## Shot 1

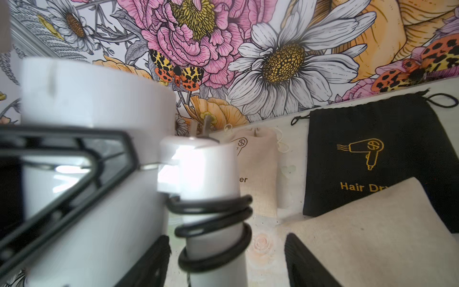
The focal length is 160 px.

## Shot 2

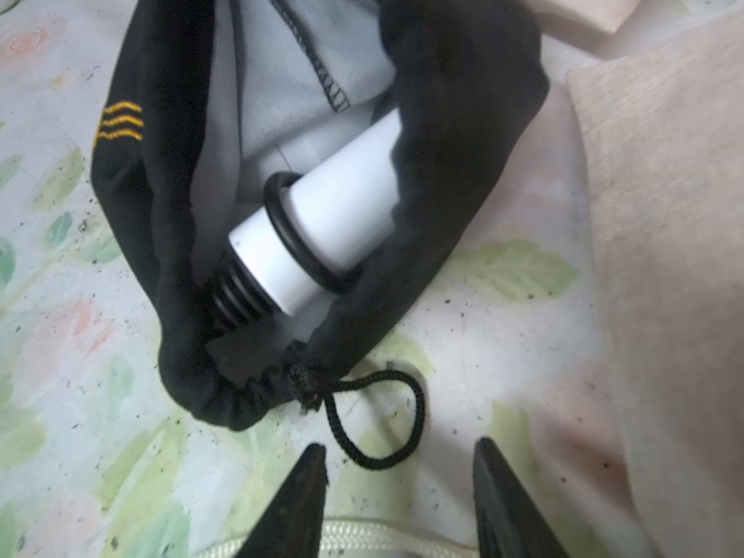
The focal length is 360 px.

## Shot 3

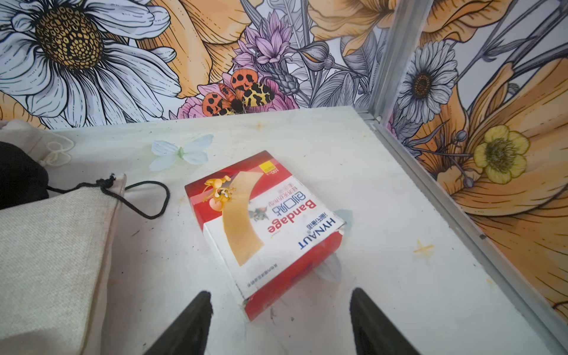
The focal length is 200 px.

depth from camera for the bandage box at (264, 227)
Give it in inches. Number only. 7.0
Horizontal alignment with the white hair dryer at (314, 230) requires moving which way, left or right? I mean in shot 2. left
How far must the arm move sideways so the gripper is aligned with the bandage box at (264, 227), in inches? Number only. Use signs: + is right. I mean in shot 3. -0.6
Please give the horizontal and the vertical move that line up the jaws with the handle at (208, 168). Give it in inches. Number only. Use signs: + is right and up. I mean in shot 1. (-0.4, 1.7)
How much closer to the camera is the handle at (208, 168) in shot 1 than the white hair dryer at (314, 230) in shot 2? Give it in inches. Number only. 1.1
